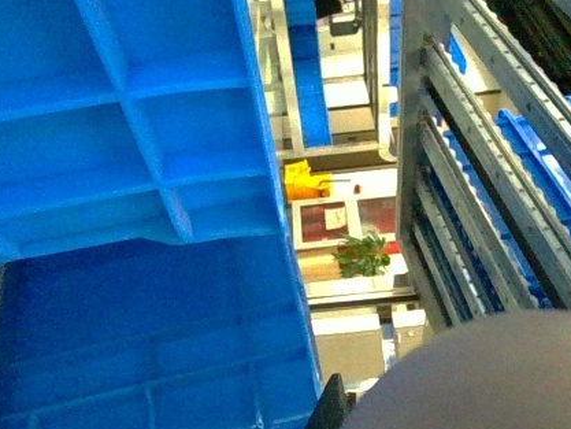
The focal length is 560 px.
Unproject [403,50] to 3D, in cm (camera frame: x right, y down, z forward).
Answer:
(21.2, -29.4, 100.1)

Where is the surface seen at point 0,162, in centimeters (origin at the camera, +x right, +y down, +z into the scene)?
(-6.2, -1.1, 12.8)

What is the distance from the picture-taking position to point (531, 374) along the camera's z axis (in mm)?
67

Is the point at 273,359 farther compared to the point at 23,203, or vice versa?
the point at 273,359

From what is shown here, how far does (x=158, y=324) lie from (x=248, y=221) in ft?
0.511

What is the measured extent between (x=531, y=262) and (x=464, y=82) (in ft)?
1.019

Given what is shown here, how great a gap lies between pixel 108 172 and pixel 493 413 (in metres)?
0.099

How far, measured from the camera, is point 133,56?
0.415ft

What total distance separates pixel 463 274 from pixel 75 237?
3.165 ft

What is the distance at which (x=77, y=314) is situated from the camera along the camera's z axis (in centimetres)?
29.1

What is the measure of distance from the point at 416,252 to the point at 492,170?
497 millimetres

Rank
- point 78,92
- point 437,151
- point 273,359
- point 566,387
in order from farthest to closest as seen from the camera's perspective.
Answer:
point 437,151
point 273,359
point 78,92
point 566,387

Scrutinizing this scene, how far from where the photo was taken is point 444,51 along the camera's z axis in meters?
0.942

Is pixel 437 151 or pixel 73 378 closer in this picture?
pixel 73 378

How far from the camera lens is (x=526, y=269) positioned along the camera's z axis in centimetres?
81.0

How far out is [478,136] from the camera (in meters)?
0.845

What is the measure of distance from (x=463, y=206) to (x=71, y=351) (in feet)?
2.670

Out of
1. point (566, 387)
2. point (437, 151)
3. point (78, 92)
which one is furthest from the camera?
point (437, 151)

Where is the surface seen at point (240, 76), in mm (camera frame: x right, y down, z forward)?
(-11, -33, 136)

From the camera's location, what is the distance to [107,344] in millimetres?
277

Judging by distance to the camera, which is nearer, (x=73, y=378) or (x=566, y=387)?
(x=566, y=387)

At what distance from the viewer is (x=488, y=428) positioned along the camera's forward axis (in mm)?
64

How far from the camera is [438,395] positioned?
2.77 inches
